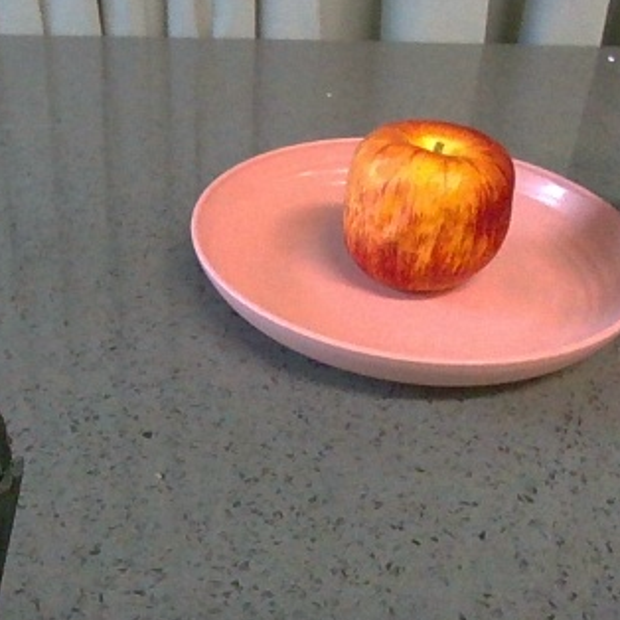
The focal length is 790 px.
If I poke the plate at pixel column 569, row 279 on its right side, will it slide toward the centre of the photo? yes
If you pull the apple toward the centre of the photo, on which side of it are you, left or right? left
